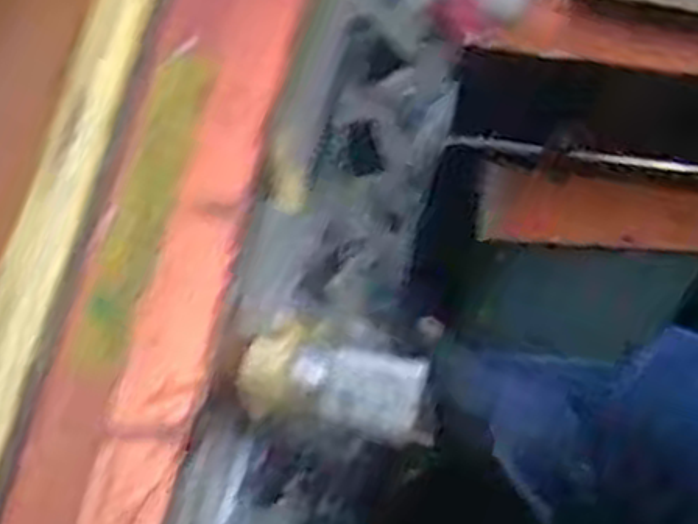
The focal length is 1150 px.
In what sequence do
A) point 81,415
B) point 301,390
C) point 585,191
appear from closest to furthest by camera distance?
1. point 81,415
2. point 301,390
3. point 585,191

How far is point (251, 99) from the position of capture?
44.1 cm

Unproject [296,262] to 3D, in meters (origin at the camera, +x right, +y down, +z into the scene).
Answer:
(-0.026, 0.001, 0.567)

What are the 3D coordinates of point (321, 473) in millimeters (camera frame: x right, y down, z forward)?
(-14, 103, 558)

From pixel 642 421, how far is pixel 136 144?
47.5 centimetres

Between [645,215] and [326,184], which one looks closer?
[326,184]

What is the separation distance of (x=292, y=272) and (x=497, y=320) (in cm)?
56.5

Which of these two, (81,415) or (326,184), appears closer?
(81,415)

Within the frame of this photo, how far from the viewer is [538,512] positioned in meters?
0.768

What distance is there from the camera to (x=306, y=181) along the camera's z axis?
0.578m

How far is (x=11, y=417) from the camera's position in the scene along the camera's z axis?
14.53 inches

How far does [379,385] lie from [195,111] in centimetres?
13.6

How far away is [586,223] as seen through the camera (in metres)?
1.070

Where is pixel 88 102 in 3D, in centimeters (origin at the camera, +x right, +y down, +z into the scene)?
(-9.2, -5.6, 40.3)

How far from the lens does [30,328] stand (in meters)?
0.380

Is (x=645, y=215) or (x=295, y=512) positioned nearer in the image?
(x=295, y=512)

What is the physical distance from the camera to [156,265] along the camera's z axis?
15.76 inches

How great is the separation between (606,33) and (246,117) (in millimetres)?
484

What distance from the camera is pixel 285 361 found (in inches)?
18.69

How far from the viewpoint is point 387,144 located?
2.079 ft

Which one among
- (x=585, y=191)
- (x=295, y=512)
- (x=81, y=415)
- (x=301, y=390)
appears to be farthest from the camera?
(x=585, y=191)

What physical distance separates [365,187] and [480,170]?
465mm
